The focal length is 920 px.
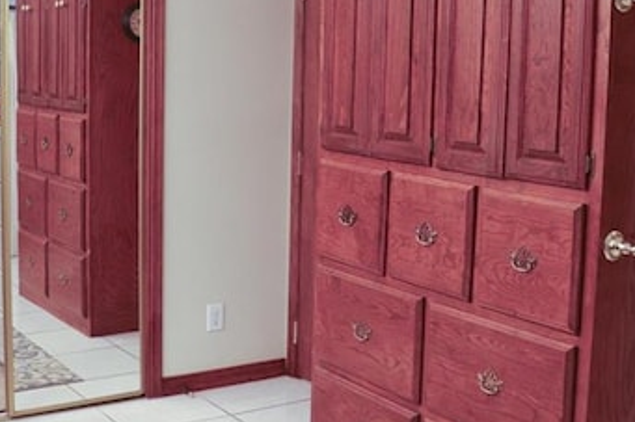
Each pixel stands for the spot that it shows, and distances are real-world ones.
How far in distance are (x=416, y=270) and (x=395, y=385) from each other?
0.39 meters

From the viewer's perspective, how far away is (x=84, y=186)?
13.2 feet

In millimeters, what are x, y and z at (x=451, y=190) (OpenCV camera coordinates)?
(393, -62, 2717)

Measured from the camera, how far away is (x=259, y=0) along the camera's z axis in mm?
4251

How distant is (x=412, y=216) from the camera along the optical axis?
2872 mm

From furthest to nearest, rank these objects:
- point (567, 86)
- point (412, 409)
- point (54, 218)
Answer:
point (54, 218), point (412, 409), point (567, 86)

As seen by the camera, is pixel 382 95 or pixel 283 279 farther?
pixel 283 279

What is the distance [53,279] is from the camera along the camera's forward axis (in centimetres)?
402

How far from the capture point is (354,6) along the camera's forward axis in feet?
10.1

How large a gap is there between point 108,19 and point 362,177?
1581 millimetres

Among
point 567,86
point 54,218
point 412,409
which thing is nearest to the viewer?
point 567,86

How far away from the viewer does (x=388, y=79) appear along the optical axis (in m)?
2.95

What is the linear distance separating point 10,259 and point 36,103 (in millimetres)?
678

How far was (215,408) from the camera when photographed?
4.09 m

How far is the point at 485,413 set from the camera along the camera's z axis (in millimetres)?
2671

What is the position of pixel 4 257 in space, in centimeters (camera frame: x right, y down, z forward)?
(-134, 20, 390)

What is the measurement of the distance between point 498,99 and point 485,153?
159mm

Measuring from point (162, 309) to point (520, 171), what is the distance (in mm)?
2140

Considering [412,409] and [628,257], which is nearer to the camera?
[628,257]

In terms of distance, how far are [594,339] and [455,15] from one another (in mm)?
997

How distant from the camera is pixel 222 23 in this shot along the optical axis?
415 centimetres

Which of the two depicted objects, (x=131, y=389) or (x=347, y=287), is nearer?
(x=347, y=287)

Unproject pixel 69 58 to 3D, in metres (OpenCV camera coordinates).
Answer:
(-1.07, -0.66, 3.89)
